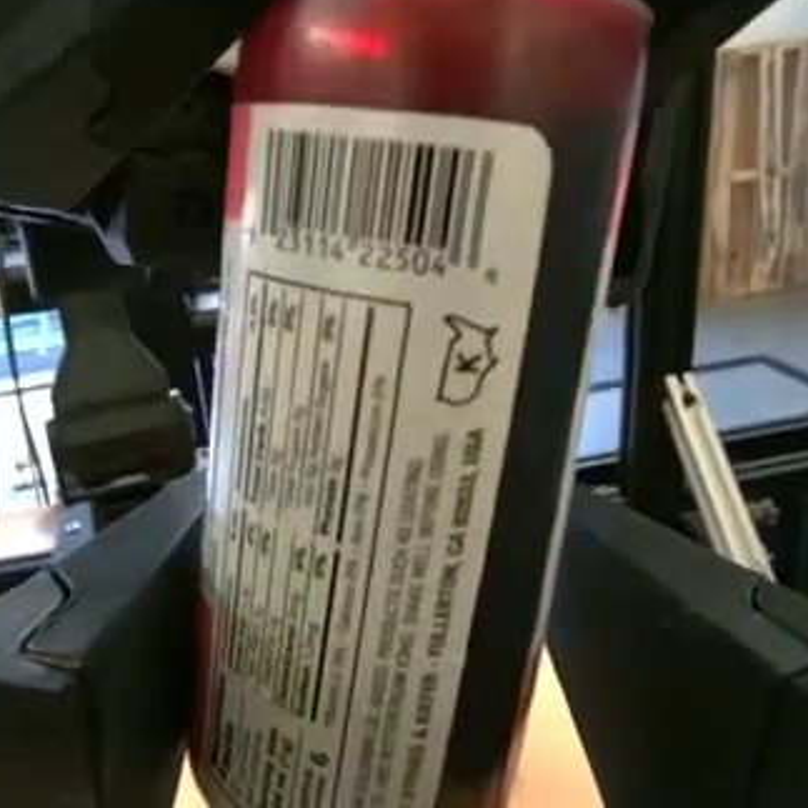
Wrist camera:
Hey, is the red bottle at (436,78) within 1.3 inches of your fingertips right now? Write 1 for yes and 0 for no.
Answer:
0
